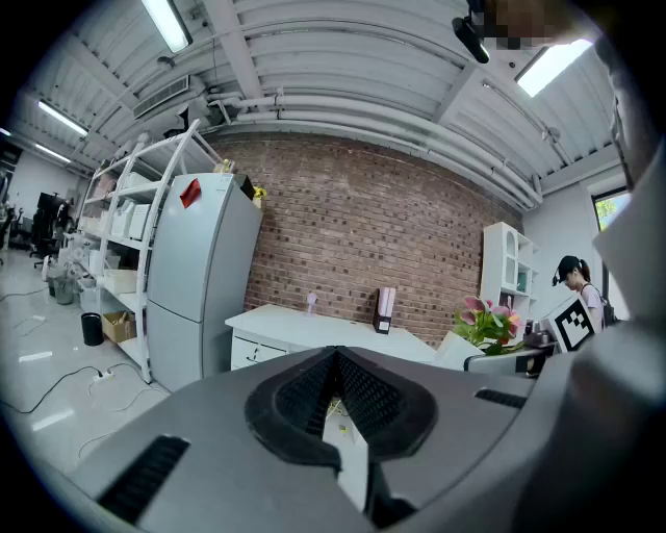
depth of point x=334, y=278: 1.33 meters
point x=198, y=177 distance to camera: 0.73 meters
point x=315, y=145 / point x=334, y=278 distance: 1.42 meters
point x=382, y=193 distance to camera: 1.40 meters
